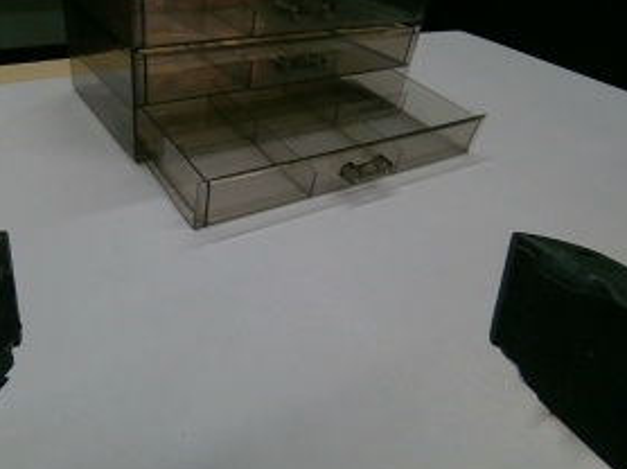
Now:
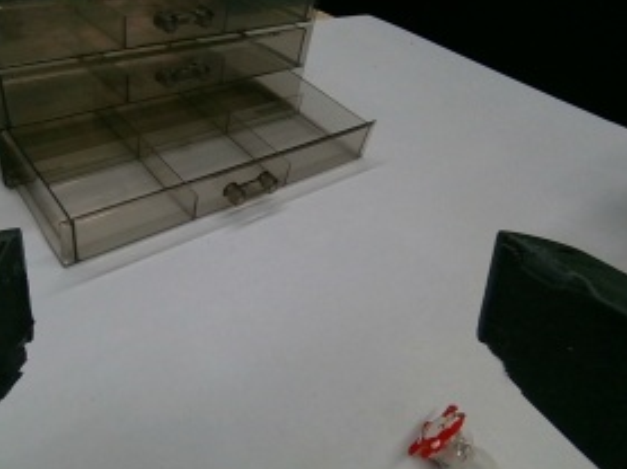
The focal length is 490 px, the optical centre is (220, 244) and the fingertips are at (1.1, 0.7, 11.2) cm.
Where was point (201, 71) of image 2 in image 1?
[318, 62]
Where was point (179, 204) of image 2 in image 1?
[295, 183]
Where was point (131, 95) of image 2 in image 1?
[253, 82]
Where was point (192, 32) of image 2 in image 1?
[314, 25]
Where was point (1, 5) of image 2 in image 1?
out of view
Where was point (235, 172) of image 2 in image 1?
[352, 152]
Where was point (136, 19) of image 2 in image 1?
[266, 8]
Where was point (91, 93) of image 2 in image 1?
[219, 77]
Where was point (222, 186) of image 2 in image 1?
[339, 165]
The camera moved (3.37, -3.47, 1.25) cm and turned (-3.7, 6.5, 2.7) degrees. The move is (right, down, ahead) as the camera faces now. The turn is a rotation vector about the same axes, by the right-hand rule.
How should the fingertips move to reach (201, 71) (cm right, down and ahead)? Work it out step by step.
Same point in image 1: (318, 62)
Lens distortion: small
With the camera's turn undone = (318, 62) rotated by (3.7, -6.5, -2.7) degrees = (254, 25)
Shift in x = 254 − 201 = 53 px
Pixels from centre = 254 − 220 = 34 px
Depth = (focal length × move right − pixels from centre × move ahead) ÷ shift = (490 × 3.37 − 34 × 1.25) ÷ 53 = (1651.3 − 42.5) ÷ 53 = 1608.8 ÷ 53 = 30.4 cm
Right of the camera = (x − centre x) × depth ÷ focal length = (201 − 220) × 30.4 ÷ 490 = -1.2 cm
Down from the camera = (y − centre y) × depth ÷ focal length = (71 − 244) × 30.4 ÷ 490 = -10.7 cm
From the fingertips = (right, down, depth) − fingertips = (-1.2, -10.7, 30.4) − (1.1, 0.7, 11.2) = (-2.3, -11.4, 19.2) cm
Between the fingers? no
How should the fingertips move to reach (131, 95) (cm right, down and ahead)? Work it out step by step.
Same point in image 1: (253, 82)
Lens distortion: small
With the camera's turn undone = (253, 82) rotated by (3.7, -6.5, -2.7) degrees = (189, 46)
Shift in x = 189 − 131 = 58 px
Pixels from centre = 189 − 220 = -31 px
Depth = (focal length × move right − pixels from centre × move ahead) ÷ shift = (490 × 3.37 − (-31) × 1.25) ÷ 58 = (1651.3 − (-38.75)) ÷ 58 = 1690.05 ÷ 58 = 29.1 cm
Right of the camera = (x − centre x) × depth ÷ focal length = (131 − 220) × 29.1 ÷ 490 = -5.3 cm
Down from the camera = (y − centre y) × depth ÷ focal length = (95 − 244) × 29.1 ÷ 490 = -8.8 cm
From the fingertips = (right, down, depth) − fingertips = (-5.3, -8.8, 29.1) − (1.1, 0.7, 11.2) = (-6.4, -9.5, 17.9) cm
Between the fingers? no
